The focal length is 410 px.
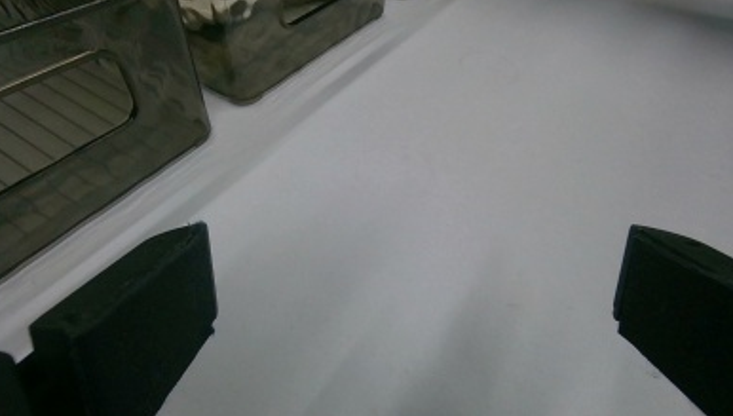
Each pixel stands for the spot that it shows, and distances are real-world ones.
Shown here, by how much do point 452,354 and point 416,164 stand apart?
3.87 inches

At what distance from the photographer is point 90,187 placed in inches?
6.65

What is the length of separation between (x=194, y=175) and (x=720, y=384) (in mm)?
195

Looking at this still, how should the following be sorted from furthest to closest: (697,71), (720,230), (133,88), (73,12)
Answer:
(697,71) > (720,230) > (133,88) > (73,12)

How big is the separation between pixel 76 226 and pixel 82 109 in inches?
2.95

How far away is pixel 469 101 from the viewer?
0.25 m

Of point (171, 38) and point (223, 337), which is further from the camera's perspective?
point (171, 38)

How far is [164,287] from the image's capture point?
0.07m

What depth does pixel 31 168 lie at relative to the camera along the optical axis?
0.19m

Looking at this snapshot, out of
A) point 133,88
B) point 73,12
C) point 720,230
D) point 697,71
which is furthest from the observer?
point 697,71

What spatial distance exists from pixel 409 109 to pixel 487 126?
0.05 m

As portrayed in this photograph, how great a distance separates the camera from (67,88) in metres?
0.22

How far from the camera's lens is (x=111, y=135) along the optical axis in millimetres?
165

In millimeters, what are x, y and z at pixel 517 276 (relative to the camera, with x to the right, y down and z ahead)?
(63, 28, 169)

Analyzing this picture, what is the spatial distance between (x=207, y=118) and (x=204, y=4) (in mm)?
52

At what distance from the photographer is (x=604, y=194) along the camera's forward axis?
203mm

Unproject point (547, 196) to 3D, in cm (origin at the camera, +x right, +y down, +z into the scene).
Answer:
(9.0, -0.6, 20.1)

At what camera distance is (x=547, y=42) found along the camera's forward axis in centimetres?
30.3

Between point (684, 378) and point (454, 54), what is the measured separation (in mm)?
256

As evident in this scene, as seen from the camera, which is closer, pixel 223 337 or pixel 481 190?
pixel 223 337

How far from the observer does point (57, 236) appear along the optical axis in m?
0.17

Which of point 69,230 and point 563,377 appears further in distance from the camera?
point 69,230

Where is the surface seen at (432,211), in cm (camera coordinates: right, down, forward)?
(3.0, 0.2, 19.0)
